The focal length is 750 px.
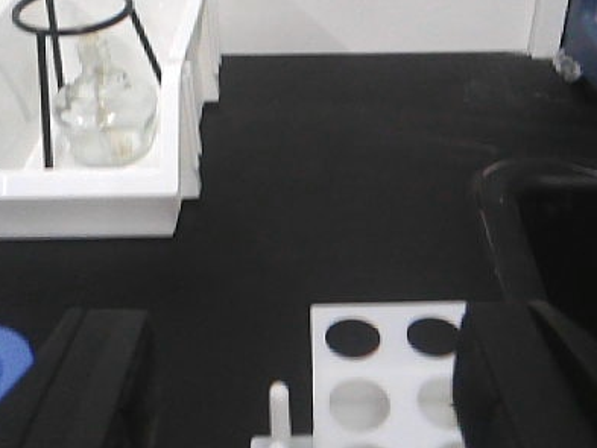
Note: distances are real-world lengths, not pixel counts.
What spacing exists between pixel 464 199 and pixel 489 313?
0.436 metres

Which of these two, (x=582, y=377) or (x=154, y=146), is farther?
(x=154, y=146)

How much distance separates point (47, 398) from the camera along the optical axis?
0.094 meters

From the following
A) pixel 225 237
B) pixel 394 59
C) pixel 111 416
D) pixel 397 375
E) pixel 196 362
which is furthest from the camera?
pixel 394 59

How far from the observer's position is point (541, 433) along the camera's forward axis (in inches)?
3.48

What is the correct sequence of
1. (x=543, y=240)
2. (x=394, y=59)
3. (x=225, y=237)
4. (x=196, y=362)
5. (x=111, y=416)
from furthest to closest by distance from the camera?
(x=394, y=59), (x=543, y=240), (x=225, y=237), (x=196, y=362), (x=111, y=416)

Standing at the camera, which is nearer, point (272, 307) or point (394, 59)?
point (272, 307)

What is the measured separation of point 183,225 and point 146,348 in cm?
41.8

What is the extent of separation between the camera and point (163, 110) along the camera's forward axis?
46.3 cm

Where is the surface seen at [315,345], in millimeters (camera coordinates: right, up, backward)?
(7, -50, -315)

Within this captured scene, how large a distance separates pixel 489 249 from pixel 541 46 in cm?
28.3

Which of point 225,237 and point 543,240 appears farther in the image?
point 543,240

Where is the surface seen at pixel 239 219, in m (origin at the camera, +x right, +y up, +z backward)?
(-0.042, 0.003, -0.526)

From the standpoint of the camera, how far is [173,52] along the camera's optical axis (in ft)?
1.582

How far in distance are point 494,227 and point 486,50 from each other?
258 millimetres

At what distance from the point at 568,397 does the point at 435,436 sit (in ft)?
0.636

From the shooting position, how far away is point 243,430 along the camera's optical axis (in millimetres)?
397

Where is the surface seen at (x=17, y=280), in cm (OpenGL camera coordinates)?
(-18.1, -3.6, -48.8)

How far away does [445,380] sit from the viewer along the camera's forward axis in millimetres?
298

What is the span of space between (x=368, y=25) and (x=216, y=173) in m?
0.236

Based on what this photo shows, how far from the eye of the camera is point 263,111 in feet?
2.084

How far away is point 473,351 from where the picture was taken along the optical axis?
105mm

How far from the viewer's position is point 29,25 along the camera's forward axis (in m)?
0.482
